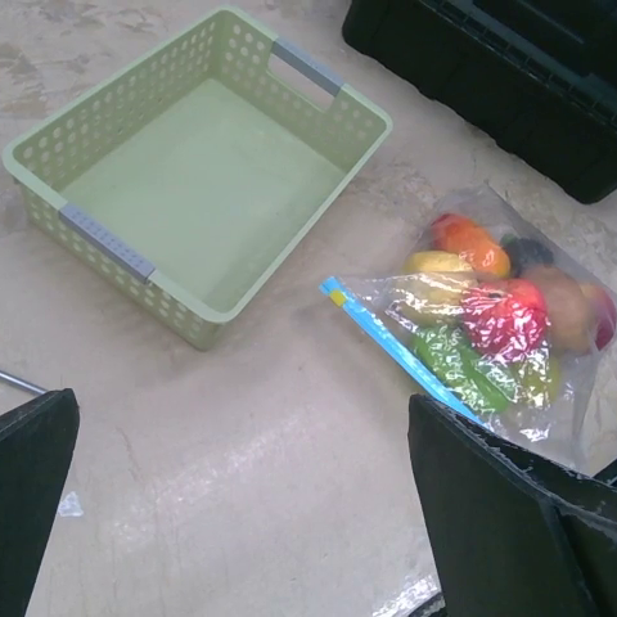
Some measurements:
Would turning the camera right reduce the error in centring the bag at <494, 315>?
yes

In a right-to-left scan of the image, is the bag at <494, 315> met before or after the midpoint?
before

